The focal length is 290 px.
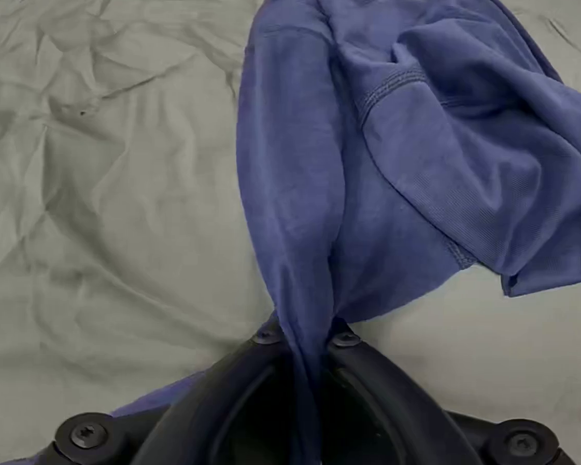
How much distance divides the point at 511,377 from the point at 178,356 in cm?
12.9

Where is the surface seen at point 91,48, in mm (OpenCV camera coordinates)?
(-133, -112, 138)

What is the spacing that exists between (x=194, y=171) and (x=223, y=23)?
0.340 ft

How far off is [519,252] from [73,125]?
222mm

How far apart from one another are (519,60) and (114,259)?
0.237 m

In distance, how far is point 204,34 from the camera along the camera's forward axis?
14.0 cm

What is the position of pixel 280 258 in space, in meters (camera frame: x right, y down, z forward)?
(-0.003, 0.008, 0.090)

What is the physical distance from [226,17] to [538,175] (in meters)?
0.194

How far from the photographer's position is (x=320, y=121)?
4.22 inches

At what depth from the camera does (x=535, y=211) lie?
0.334ft

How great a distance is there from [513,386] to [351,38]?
0.179m

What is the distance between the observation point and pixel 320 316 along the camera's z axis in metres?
0.088

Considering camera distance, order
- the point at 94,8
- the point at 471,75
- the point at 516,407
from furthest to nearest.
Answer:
the point at 94,8
the point at 471,75
the point at 516,407

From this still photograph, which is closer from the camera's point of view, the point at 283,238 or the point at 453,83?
the point at 283,238

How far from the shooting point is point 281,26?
12.4 centimetres

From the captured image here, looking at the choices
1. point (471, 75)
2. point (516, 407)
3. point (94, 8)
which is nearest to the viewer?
point (516, 407)

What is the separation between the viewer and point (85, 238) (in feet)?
0.338

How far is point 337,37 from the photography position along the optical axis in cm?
12.5

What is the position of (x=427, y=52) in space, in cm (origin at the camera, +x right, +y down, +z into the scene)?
(6.7, -8.8, 11.6)

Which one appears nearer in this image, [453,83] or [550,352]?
[550,352]

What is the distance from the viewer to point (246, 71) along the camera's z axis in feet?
0.394

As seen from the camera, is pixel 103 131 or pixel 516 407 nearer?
pixel 516 407

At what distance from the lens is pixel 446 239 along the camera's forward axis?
10.9 centimetres
